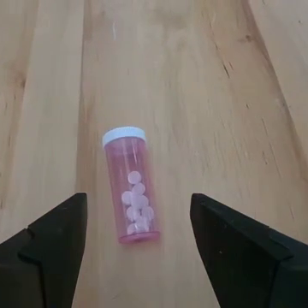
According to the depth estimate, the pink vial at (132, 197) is 0.161 m from the camera.
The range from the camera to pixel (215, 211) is 0.090 m.
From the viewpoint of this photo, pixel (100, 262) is 0.151 m away.
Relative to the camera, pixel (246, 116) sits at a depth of 0.189 m.
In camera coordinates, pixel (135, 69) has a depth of 0.211 m.
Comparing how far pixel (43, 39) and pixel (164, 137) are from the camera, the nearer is pixel (164, 137).
